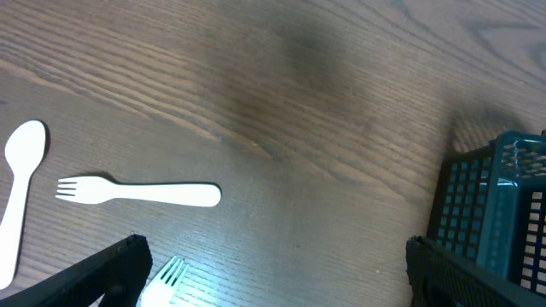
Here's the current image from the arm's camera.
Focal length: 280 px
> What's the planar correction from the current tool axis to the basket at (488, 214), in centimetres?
Right: 18.8 centimetres and down: 8.1 centimetres.
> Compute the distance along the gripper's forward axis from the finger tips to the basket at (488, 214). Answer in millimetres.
123 millimetres.
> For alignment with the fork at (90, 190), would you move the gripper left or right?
Left.
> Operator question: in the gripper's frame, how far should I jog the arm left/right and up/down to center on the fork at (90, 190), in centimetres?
Left: 18.4 centimetres and down: 8.1 centimetres.
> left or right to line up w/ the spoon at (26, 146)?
Left.
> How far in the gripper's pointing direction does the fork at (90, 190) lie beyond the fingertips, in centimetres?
15.9 centimetres.
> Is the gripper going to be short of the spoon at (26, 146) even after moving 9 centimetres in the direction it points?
Yes.
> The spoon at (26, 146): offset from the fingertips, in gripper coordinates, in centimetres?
Left: 24.8 centimetres, down: 4.1 centimetres and forward: 17.8 centimetres.
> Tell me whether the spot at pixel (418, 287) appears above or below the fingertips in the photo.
Below.
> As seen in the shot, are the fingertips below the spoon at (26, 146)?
Yes.
